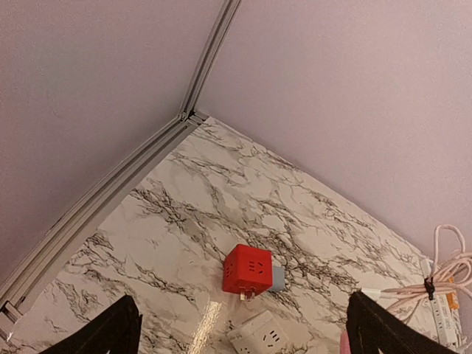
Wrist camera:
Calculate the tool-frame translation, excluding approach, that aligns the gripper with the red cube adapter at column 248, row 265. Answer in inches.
right: 0.4 / down: 6.6
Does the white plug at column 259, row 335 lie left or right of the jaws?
right
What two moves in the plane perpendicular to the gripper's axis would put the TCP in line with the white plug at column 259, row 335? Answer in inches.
right: 0.9 / down: 8.3
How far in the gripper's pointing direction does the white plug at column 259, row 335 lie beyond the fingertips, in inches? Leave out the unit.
4.3
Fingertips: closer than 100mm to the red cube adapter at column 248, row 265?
no
